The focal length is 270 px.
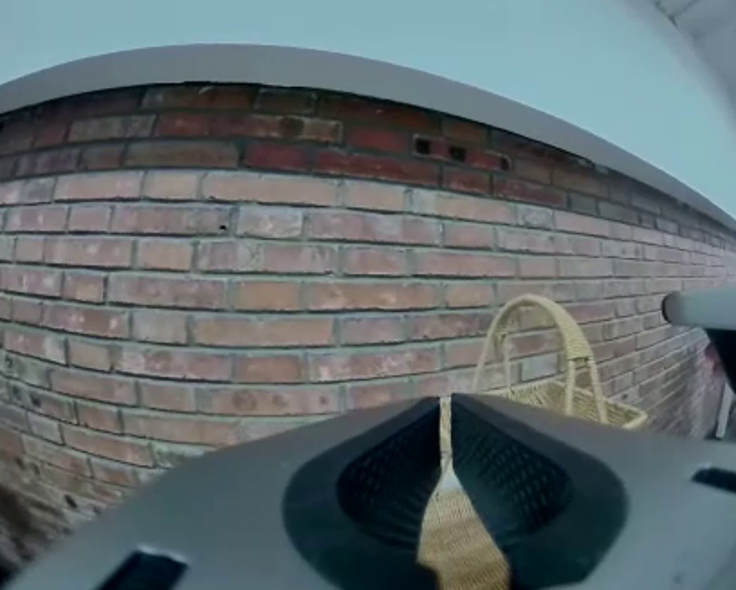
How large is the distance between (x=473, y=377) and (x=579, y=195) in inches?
21.47

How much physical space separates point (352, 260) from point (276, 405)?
27.4cm

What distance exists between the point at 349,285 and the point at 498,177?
0.387 m

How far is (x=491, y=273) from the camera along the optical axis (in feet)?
1.658

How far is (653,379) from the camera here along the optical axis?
0.612 metres

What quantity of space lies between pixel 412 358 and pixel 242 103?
55.5 cm

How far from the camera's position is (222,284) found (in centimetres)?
44.5

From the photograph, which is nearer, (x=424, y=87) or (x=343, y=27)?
(x=343, y=27)

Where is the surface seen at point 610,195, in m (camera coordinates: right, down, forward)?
(0.692, -0.283, 0.552)

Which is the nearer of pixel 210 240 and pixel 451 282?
pixel 210 240

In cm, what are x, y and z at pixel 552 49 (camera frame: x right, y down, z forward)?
(35.5, -52.2, 34.7)

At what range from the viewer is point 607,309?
0.559 m

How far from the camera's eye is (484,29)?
12.91 inches

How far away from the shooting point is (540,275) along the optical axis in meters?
0.523

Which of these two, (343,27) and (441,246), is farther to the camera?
(441,246)

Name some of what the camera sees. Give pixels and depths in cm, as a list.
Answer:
- basket (543, 340): 52.9 cm

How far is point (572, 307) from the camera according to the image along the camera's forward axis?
1.773 feet

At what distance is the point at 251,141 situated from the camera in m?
0.438
